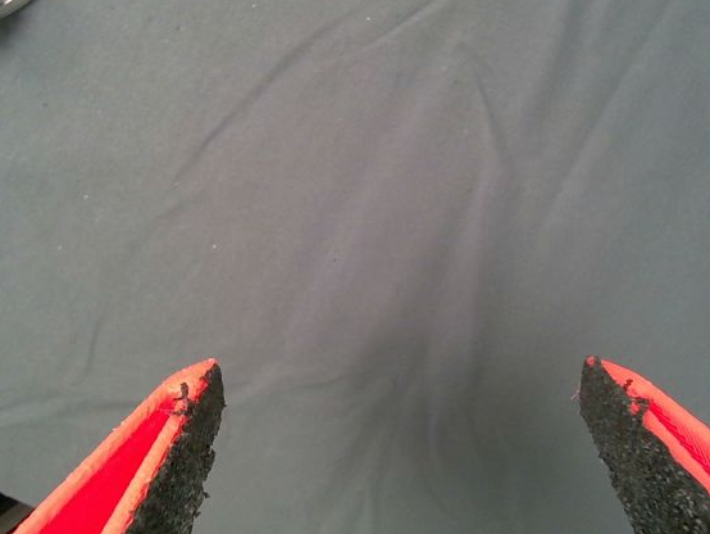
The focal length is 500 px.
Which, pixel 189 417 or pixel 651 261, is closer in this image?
pixel 189 417

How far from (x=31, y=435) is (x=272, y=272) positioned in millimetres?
151

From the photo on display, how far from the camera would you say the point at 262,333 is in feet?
0.818

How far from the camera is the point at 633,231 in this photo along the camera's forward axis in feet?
0.806

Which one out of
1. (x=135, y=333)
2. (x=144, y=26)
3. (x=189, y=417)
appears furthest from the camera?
(x=135, y=333)

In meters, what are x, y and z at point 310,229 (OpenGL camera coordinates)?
(-0.022, 0.018, -0.242)

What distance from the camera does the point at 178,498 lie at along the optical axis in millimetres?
77

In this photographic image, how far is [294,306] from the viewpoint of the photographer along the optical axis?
0.813ft

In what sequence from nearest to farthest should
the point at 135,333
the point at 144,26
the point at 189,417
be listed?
the point at 189,417 < the point at 144,26 < the point at 135,333

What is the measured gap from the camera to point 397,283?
247 mm

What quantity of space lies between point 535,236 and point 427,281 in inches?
2.29

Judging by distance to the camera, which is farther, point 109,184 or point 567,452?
point 567,452

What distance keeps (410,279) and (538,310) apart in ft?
0.223

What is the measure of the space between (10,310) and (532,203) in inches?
10.36

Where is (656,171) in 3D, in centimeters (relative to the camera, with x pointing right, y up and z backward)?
(15.0, 4.7, -24.1)

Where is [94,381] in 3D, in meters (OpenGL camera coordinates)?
(-0.132, -0.058, -0.250)

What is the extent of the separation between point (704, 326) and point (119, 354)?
0.301 meters

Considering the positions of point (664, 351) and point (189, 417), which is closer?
point (189, 417)

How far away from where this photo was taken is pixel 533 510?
0.268 meters

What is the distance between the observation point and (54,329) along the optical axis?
24.5 centimetres

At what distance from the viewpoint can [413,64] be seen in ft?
0.758

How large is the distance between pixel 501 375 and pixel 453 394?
27 mm

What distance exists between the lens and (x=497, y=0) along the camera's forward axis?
0.746ft
